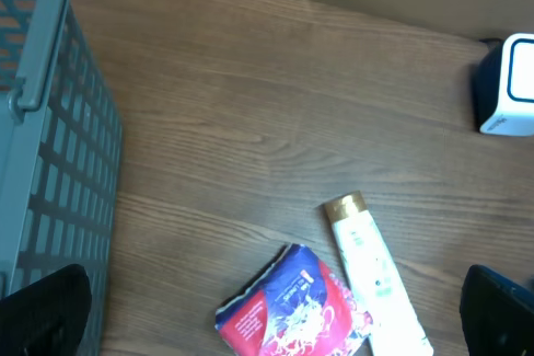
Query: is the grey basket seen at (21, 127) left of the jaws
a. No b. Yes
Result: b.
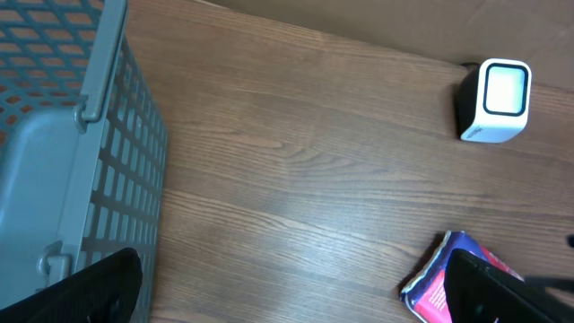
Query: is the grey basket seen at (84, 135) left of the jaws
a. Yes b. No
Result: a.
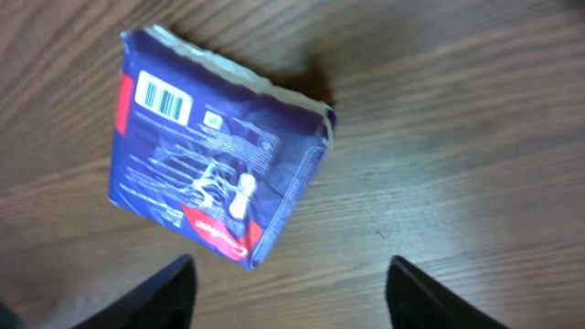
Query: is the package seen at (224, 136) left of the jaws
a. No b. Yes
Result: b.
